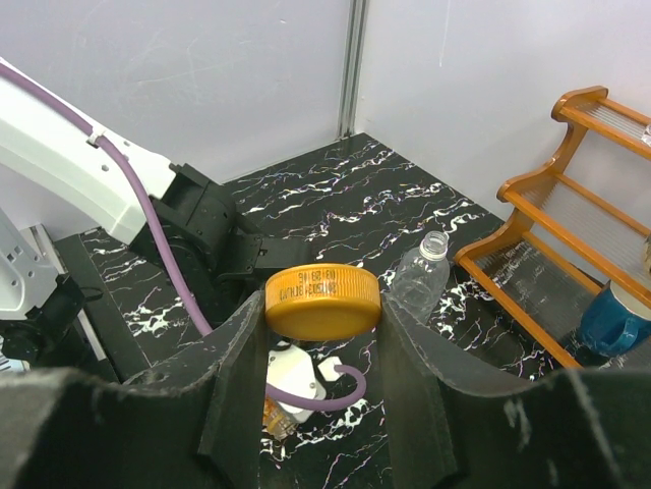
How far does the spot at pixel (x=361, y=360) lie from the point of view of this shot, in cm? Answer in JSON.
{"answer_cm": 58}
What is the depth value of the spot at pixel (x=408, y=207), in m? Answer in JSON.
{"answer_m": 0.84}
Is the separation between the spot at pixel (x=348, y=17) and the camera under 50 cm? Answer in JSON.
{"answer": false}
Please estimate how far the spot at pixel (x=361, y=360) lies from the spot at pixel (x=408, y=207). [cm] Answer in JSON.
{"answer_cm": 38}
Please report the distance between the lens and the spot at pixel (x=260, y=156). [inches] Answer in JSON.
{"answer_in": 37}
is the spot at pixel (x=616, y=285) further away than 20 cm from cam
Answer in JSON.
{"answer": true}
